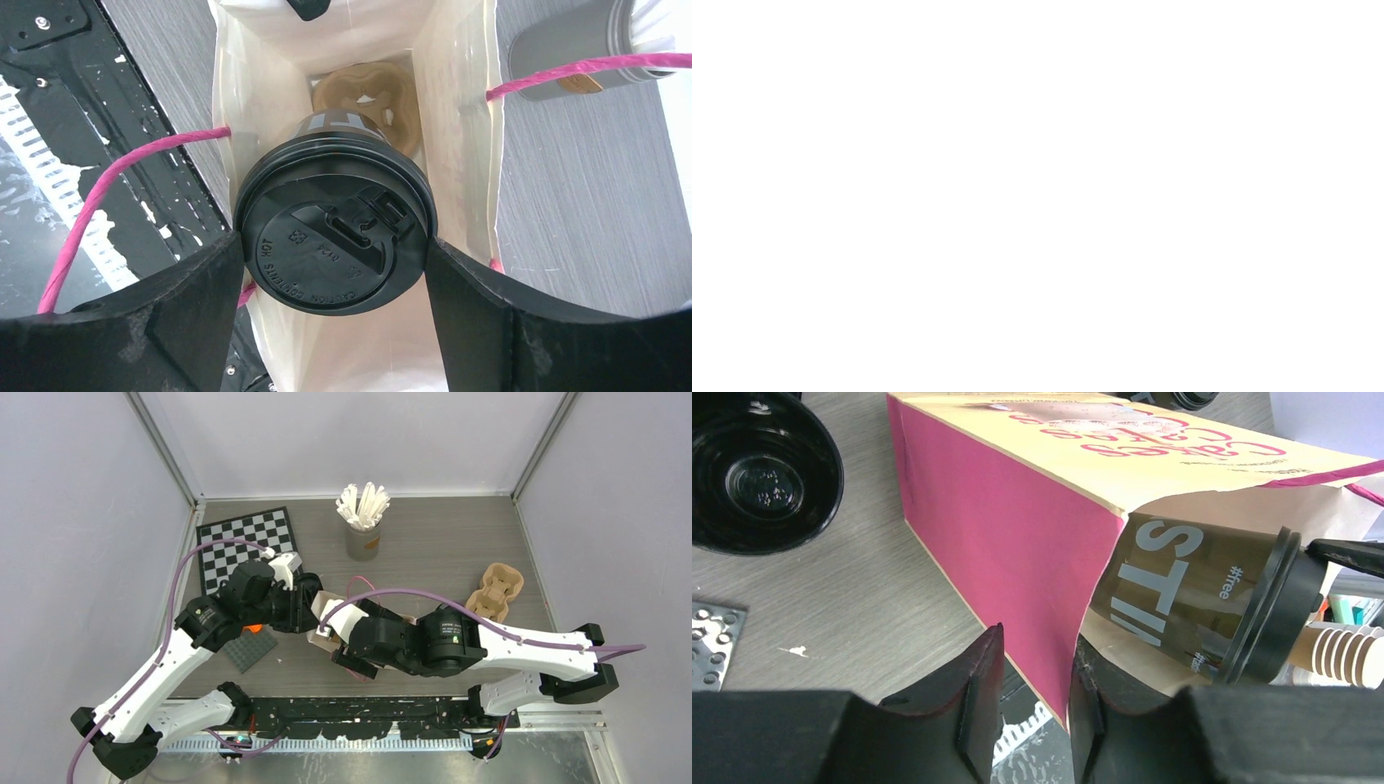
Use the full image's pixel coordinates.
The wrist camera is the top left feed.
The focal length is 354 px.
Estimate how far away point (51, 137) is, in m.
0.33
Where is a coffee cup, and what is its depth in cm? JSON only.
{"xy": [343, 196], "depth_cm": 12.9}
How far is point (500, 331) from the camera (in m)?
0.08
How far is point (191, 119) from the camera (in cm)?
37.2
